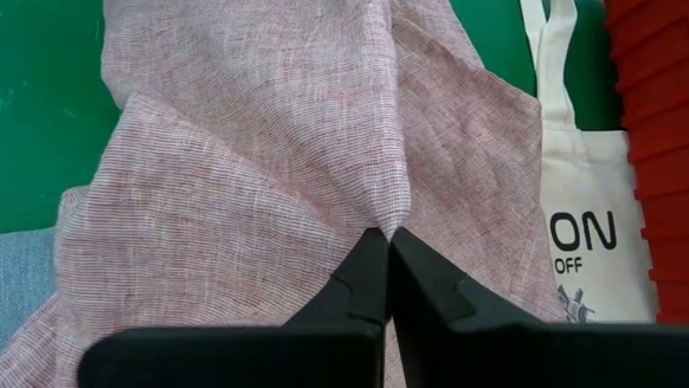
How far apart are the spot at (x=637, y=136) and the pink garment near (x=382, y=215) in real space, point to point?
My estimate is 30.7 centimetres.
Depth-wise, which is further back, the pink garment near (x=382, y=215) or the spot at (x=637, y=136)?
It's the spot at (x=637, y=136).
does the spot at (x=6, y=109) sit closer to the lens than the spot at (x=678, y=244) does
yes
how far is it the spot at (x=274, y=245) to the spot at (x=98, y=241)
Approximately 7.4 centimetres.
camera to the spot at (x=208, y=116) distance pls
Looks like 17.7 centimetres.
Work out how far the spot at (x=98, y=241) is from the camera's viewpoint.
Looks like 16.0 centimetres.
